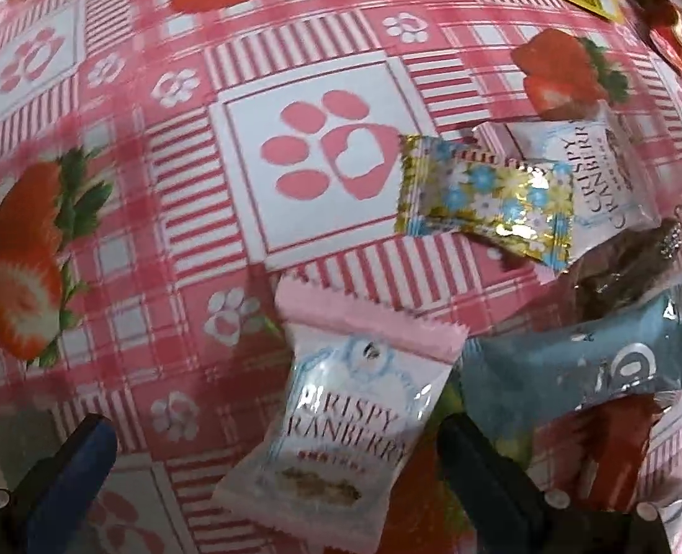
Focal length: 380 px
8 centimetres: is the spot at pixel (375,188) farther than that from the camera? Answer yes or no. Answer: Yes
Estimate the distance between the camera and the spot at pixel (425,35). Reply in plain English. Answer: The image puts the spot at pixel (425,35) at a depth of 13.5 centimetres.
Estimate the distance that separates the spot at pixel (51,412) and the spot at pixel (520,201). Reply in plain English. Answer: The distance of the spot at pixel (51,412) from the spot at pixel (520,201) is about 19.0 centimetres.
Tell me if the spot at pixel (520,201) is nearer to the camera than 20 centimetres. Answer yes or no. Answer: Yes
